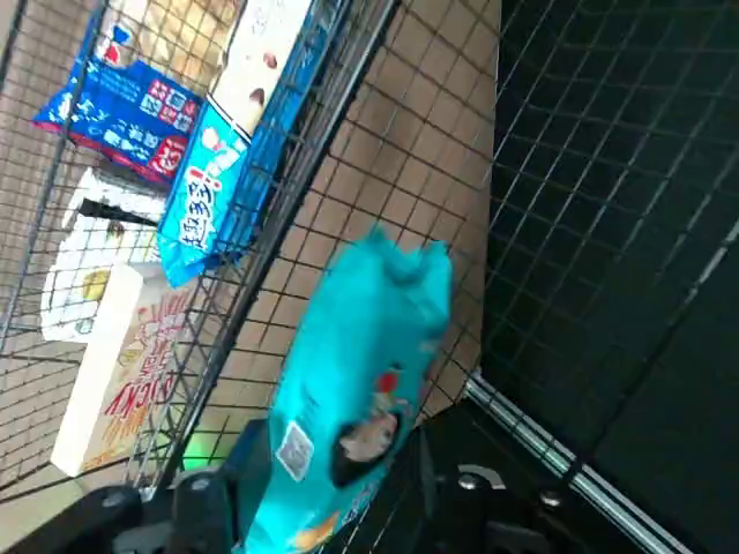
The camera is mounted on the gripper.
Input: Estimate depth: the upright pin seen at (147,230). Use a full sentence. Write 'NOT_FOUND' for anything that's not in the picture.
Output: NOT_FOUND
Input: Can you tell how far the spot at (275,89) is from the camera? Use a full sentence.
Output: The spot at (275,89) lies at roughly 26.8 centimetres from the camera.
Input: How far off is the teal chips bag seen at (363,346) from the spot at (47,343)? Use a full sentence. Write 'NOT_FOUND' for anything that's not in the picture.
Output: The vector from the spot at (47,343) to the teal chips bag seen at (363,346) has a length of 47.0 centimetres.
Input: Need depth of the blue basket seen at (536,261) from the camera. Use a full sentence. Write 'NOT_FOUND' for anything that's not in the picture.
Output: NOT_FOUND
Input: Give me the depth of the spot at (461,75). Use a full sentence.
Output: Along the camera's viewing axis, the spot at (461,75) is 59.9 centimetres out.
